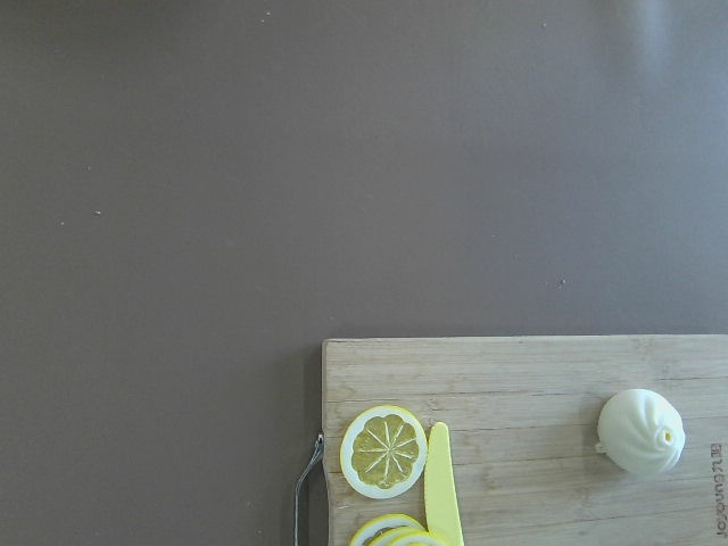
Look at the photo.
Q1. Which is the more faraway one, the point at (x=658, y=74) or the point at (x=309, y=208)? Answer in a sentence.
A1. Of the point at (x=658, y=74) and the point at (x=309, y=208), the one sitting further away is the point at (x=658, y=74).

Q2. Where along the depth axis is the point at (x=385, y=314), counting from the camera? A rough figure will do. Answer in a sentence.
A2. Relative to the camera, the point at (x=385, y=314) sits at a depth of 374 mm.

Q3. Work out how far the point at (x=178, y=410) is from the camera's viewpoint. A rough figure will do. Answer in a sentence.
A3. The distance from the camera to the point at (x=178, y=410) is 335 mm.

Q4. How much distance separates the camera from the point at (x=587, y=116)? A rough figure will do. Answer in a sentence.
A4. From the lens, the point at (x=587, y=116) is about 435 mm away.

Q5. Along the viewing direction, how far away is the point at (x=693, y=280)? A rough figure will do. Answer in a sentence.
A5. The point at (x=693, y=280) lies at roughly 441 mm from the camera.

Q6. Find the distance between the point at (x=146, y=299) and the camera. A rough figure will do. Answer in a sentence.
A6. In this image, the depth of the point at (x=146, y=299) is roughly 338 mm.

